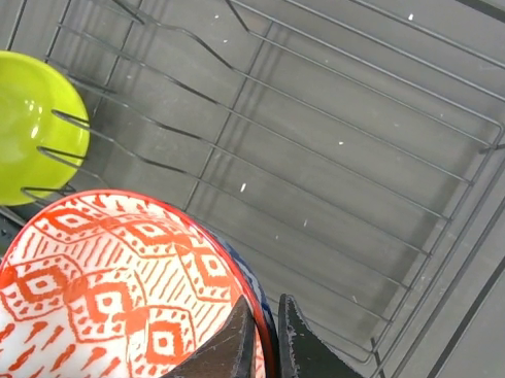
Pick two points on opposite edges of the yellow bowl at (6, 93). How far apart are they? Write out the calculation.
True size ≈ 11.0 cm
Opposite edges: (20, 54), (20, 204)
Size in the image = 204 - 54 = 150 px
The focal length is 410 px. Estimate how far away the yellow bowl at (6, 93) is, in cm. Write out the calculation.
Depth = focal length × true size / size in the image = 410 × 11.0 / 150 = 30.1 cm
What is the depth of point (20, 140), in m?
0.319
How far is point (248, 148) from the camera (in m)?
0.343
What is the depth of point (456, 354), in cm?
33.4
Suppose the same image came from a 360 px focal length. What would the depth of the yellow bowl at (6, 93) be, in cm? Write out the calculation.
Depth = focal length × true size / size in the image = 360 × 11.0 / 150 = 26.4 cm
